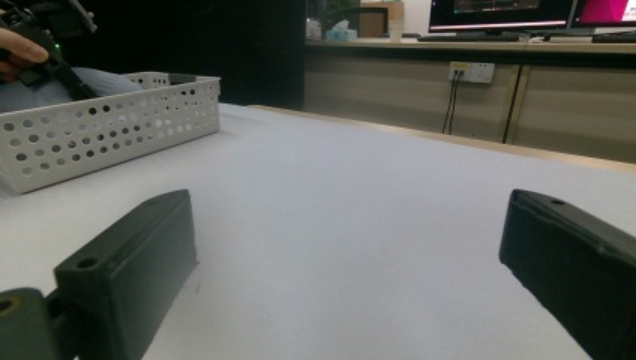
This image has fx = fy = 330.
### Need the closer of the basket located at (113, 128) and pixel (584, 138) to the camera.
The basket located at (113, 128) is in front.

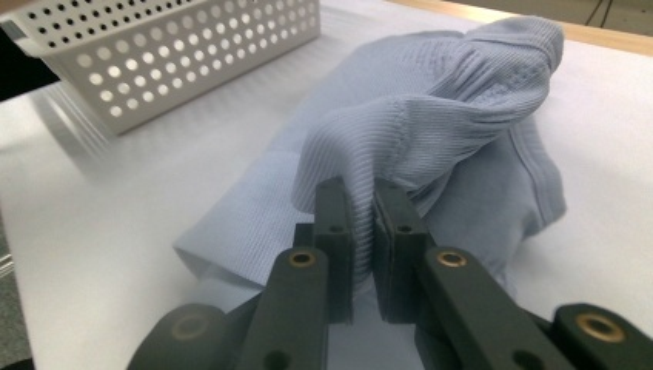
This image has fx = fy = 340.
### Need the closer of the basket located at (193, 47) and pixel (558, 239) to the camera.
Pixel (558, 239) is in front.

